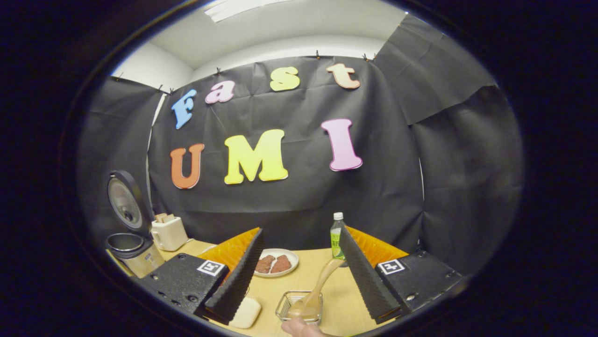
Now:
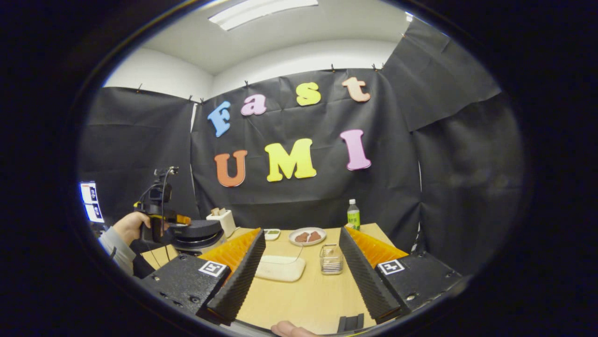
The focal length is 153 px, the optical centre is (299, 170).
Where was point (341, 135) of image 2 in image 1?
[322, 126]
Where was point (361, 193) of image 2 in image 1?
[350, 202]
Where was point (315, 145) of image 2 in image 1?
[288, 138]
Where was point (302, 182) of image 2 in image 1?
[270, 186]
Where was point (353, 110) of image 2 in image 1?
[339, 97]
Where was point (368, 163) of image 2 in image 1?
[358, 161]
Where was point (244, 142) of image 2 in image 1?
[202, 135]
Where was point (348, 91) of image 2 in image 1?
[334, 76]
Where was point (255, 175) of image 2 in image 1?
[211, 175]
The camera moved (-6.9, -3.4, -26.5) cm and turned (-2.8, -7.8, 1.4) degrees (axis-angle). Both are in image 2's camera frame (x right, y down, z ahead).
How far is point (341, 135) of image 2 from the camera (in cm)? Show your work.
Same point in image 1: (322, 126)
Lens distortion: too large to triangulate
Depth ≈ 98.5 cm
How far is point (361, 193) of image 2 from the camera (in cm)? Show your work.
Same point in image 1: (350, 202)
Lens distortion: too large to triangulate
Depth ≈ 94.2 cm
